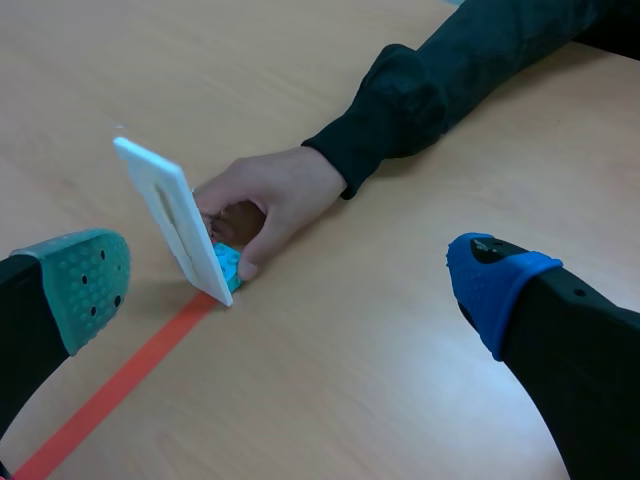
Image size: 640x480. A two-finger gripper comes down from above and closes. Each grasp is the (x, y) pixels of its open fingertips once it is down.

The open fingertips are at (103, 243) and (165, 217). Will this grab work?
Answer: No

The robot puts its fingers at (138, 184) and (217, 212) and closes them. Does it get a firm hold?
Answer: No

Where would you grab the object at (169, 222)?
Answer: [[134, 216], [188, 165]]

